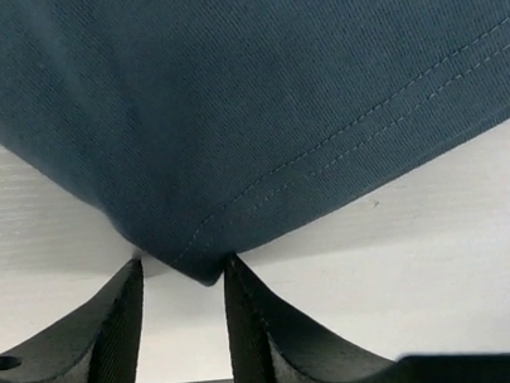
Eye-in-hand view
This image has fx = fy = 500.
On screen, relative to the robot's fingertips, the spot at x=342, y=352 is lower.
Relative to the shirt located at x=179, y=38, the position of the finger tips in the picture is lower.
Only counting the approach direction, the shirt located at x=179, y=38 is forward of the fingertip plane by 8 mm.
